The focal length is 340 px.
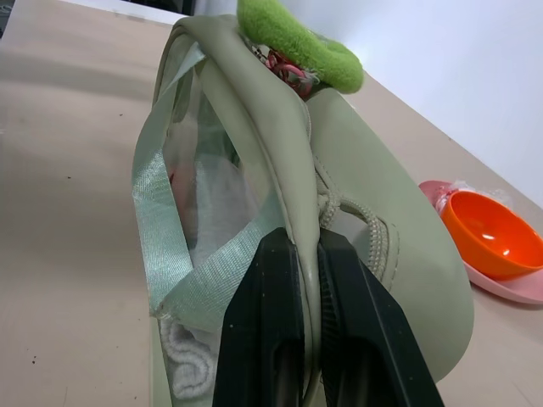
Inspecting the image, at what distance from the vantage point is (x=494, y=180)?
25.19 inches

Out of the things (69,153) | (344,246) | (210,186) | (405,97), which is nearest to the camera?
(344,246)

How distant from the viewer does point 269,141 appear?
0.104 meters

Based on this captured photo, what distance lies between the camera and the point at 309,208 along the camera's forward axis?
0.089 metres

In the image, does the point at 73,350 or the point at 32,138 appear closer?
the point at 73,350

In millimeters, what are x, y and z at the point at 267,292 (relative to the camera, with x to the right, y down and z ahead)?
(0, 18, 65)

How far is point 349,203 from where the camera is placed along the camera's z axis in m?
0.102

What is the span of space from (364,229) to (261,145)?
4.1cm

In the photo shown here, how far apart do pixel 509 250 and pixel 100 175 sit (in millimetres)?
461

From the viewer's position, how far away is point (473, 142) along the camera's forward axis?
0.715m

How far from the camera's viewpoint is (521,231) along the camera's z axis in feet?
1.313

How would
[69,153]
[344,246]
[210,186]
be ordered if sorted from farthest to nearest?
1. [69,153]
2. [210,186]
3. [344,246]

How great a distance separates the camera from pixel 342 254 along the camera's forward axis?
0.076 metres

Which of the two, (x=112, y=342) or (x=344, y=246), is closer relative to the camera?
(x=344, y=246)

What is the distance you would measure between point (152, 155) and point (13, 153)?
194 mm

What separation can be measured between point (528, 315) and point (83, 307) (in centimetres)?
41.8

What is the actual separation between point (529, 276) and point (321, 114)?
14.67 inches

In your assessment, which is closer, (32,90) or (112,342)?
(112,342)

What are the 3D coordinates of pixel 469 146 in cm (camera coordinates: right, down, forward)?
(44.1, -12.3, 72.3)

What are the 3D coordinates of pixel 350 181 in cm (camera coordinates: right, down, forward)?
(2.8, -0.7, 11.1)

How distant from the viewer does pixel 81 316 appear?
202 millimetres

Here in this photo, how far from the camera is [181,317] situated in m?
0.118
